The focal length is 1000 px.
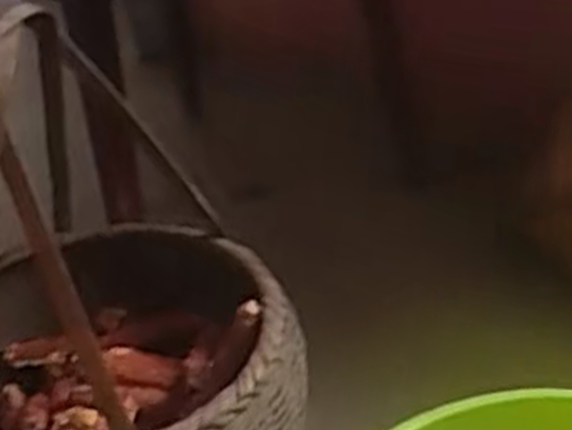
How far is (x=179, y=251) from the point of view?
3.566 feet

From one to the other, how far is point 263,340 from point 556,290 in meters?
0.682

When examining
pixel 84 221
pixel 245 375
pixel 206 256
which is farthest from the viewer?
pixel 84 221

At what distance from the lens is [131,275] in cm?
113.3

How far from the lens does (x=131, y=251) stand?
1135 mm

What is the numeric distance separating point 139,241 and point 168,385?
0.613 ft

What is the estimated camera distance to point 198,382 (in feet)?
3.252

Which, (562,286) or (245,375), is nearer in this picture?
(245,375)

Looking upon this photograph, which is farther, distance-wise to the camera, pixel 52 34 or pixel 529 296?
pixel 529 296

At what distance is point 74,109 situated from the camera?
1087mm

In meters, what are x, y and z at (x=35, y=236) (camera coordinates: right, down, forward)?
(-0.201, 0.018, 0.815)

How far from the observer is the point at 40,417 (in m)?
1.015

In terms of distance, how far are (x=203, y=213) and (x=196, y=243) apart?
33 millimetres

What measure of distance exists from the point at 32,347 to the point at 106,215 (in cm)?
17.5

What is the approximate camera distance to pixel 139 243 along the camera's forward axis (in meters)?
1.124

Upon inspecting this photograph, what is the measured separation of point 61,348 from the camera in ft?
3.635

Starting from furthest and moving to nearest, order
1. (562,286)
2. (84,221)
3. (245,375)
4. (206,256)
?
(562,286) > (84,221) > (206,256) > (245,375)

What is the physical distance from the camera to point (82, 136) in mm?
1120

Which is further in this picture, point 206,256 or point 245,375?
point 206,256

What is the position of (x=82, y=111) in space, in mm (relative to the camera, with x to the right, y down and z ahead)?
(-218, -111, 1088)

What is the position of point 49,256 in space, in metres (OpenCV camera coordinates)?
(-0.191, 0.034, 0.816)

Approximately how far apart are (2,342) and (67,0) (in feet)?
1.250

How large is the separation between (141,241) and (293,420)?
0.298 meters
